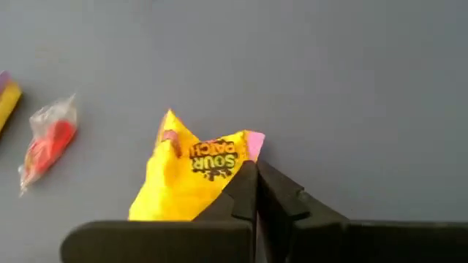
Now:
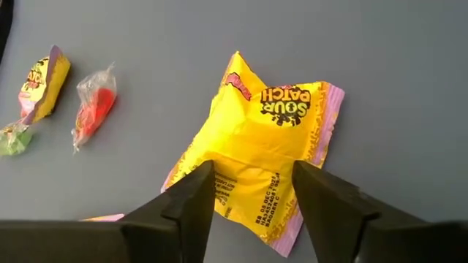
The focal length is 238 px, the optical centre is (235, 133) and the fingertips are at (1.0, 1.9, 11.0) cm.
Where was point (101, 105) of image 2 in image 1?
[58, 139]
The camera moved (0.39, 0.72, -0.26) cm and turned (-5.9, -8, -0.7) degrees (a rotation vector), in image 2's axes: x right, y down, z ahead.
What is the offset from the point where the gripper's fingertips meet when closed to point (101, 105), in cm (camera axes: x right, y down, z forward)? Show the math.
In image 1: (58, 139)
Lens distortion: small
With the camera's turn undone = (58, 139) rotated by (5.9, 8, 0.7) degrees = (105, 113)
Parallax in y = 113 - 105 = 8 px, too small to triangulate
Depth ~ 18.6 cm
Right of the camera = (x - centre x) * depth / focal length = (101 - 235) * 18.6 / 238 = -10.5 cm
Down from the camera = (y - centre y) * depth / focal length = (105 - 133) * 18.6 / 238 = -2.2 cm
From the fingertips = (right, down, depth) - fingertips = (-10.5, -2.2, 18.6) - (1.0, 1.9, 11.0) = (-11.5, -4.1, 7.6) cm
Would the fingertips close on that exact spot? no
